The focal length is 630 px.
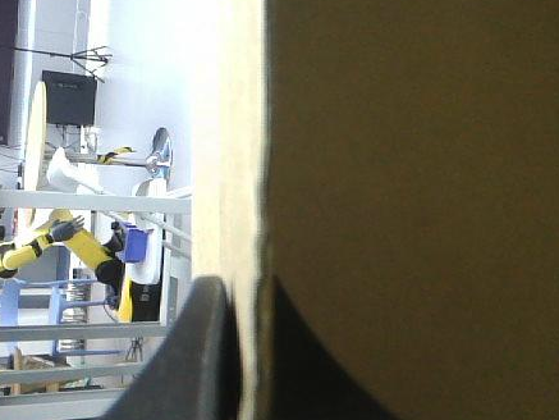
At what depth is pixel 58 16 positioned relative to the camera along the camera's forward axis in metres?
5.682

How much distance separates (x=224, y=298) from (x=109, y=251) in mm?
4090

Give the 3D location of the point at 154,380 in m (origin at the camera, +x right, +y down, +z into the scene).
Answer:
(-0.016, 0.022, 0.082)

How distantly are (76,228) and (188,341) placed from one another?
4281 millimetres

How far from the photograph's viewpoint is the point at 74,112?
552.9cm

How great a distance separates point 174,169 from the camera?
3.805 m

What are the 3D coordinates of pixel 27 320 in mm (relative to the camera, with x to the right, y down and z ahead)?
(-2003, 879, 5018)

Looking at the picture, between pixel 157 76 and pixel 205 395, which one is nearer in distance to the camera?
pixel 205 395

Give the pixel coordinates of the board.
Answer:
(441,135)

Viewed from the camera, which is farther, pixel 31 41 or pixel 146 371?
pixel 31 41

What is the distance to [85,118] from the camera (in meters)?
5.566

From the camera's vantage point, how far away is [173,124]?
3.854 m

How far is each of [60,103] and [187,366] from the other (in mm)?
5814

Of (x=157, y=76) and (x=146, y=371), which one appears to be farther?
(x=157, y=76)

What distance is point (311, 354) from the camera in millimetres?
89

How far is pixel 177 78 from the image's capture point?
151.43 inches

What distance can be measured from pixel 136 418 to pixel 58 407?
204.1 centimetres

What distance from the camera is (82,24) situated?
5.766m
